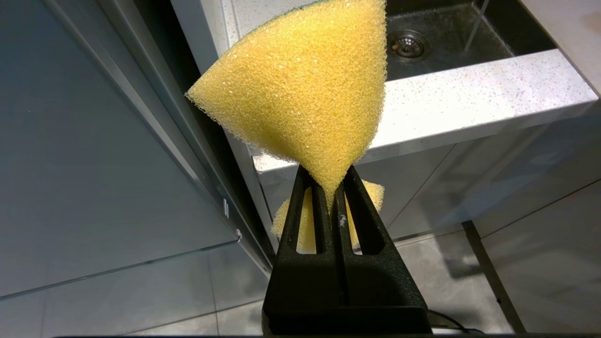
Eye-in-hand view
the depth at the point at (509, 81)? 42.9 centimeters
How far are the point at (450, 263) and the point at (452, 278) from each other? 4.9 centimeters
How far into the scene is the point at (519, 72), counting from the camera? 43.8 centimeters
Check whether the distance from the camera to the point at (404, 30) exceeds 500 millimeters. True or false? True
